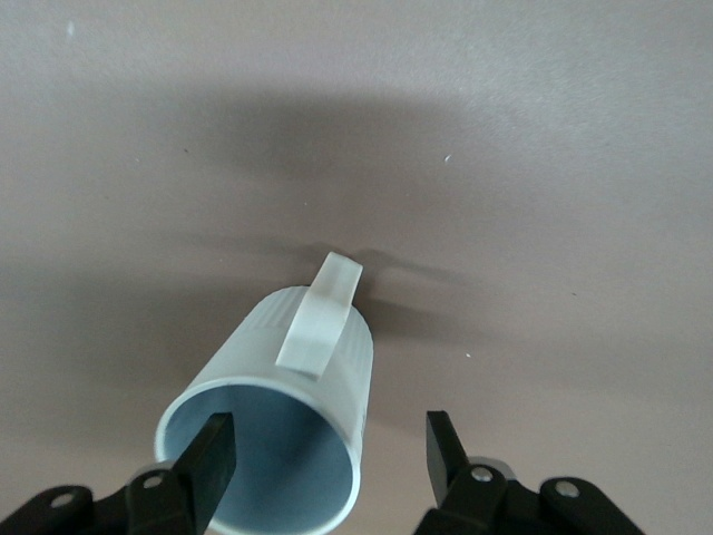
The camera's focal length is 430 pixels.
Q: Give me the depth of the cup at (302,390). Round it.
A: 14 centimeters
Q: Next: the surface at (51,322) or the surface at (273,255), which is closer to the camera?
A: the surface at (273,255)
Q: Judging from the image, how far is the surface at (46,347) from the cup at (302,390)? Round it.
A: 23 centimeters
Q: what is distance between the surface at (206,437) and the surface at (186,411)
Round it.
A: 4 centimeters
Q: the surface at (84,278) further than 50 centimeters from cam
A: no
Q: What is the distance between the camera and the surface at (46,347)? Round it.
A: 28 centimeters
